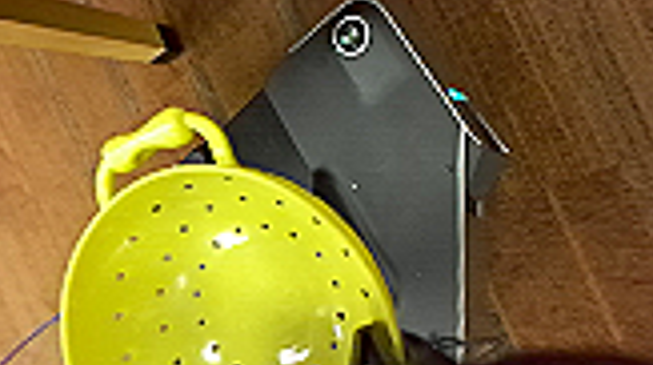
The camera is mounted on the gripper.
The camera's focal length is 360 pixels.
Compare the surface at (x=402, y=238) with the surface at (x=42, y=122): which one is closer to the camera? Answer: The surface at (x=402, y=238)
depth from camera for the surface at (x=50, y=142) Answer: 142.1cm
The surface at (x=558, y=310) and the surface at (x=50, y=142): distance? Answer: 175.9cm
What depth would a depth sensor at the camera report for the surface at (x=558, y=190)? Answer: 70.7cm
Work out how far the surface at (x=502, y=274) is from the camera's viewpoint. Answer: 78.5cm
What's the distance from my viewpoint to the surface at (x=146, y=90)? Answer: 110.9cm
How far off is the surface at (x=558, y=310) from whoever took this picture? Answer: 75.8cm
